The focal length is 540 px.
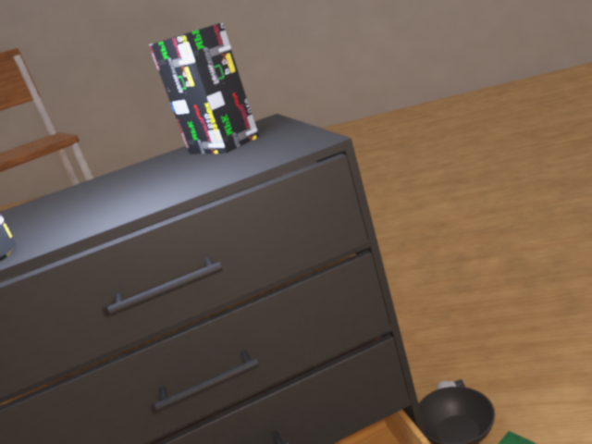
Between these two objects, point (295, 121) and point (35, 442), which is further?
point (295, 121)

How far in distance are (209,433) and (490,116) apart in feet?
6.95

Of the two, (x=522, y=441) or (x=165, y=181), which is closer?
(x=165, y=181)

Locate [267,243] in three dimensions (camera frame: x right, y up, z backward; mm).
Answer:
(-33, -25, -627)

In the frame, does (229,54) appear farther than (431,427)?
No

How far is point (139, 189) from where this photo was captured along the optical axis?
70.5 cm

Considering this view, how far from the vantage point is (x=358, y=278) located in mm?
679

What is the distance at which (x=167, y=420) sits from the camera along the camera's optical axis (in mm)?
650

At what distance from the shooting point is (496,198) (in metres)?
1.63

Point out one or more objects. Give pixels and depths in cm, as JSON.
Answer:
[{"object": "box", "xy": [205, 90], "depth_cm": 71.9}, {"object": "bowl", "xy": [457, 415], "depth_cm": 90.2}]

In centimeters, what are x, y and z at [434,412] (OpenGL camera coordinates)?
(23.3, -32.0, -90.8)

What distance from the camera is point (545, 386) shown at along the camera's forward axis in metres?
0.91

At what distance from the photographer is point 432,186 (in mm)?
1854

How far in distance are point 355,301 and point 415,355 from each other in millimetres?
455

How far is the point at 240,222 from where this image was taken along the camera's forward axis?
60.9cm

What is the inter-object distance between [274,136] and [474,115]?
1958 millimetres

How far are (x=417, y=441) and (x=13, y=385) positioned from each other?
528mm

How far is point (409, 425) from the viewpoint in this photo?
2.554ft
